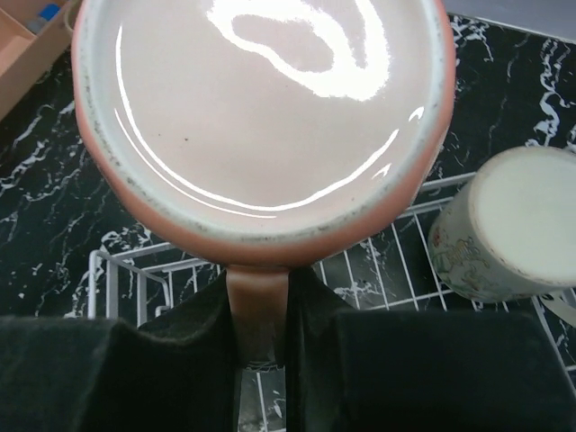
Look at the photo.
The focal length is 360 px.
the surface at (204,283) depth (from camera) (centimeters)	40.4
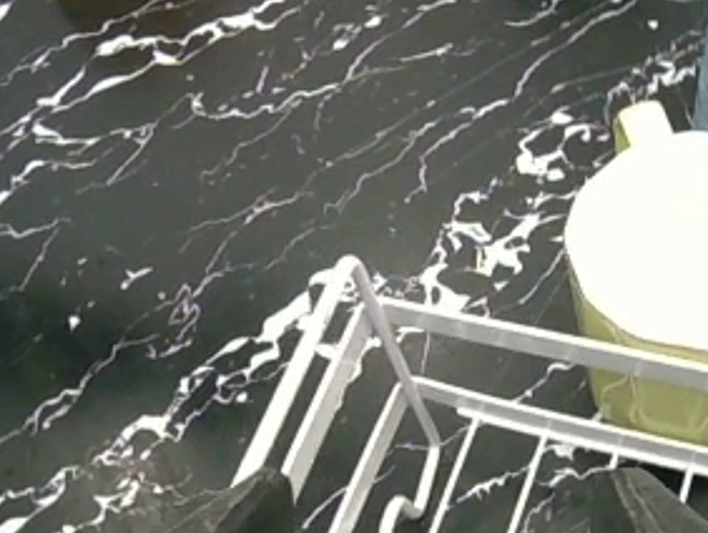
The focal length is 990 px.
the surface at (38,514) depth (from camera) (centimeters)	42.8
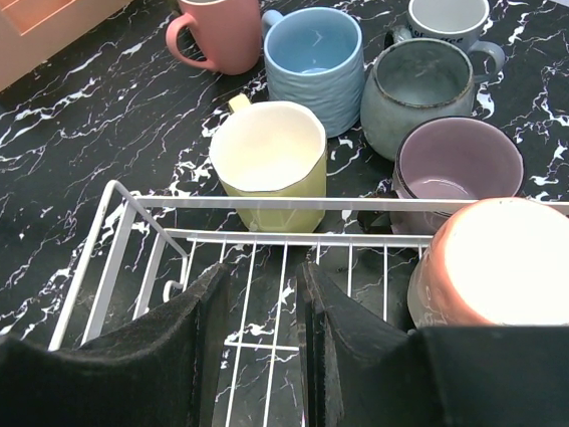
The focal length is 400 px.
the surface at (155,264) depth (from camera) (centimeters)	32.2
